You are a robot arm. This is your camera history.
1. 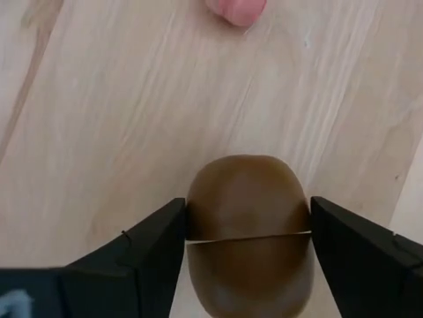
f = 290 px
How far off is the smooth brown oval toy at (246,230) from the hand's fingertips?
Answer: Around 2.4 cm to the smooth brown oval toy at (246,230).
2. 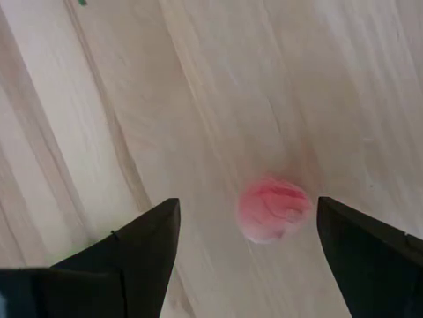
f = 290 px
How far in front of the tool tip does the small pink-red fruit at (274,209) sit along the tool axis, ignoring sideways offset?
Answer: Still 0.5 cm.
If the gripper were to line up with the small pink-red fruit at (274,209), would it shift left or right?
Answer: For the small pink-red fruit at (274,209), it's right.
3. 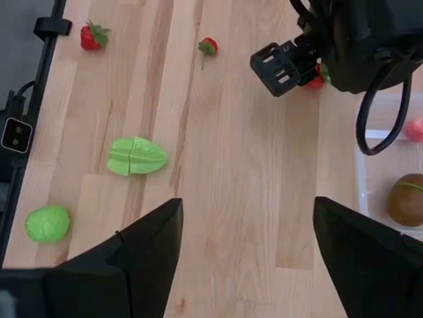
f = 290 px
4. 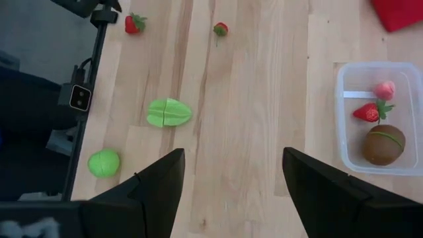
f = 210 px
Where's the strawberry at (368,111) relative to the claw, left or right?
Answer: Confirmed: right.
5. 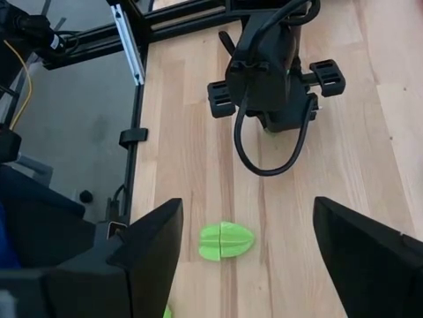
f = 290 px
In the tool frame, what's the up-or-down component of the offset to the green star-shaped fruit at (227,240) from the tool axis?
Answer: Move 18.2 cm down.
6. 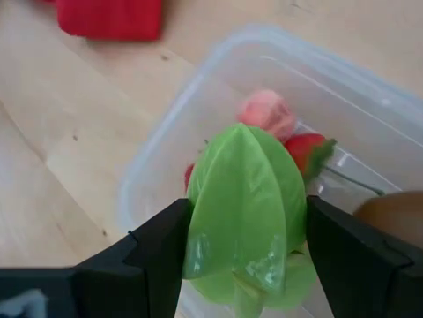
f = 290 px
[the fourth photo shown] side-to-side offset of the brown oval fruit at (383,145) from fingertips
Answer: Approximately 24.5 cm right.
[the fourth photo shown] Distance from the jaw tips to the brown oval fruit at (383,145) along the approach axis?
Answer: That'd be 18.7 cm.
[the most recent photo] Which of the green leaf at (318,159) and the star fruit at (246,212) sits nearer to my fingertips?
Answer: Should be the star fruit.
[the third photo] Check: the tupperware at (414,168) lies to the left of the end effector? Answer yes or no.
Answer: No.
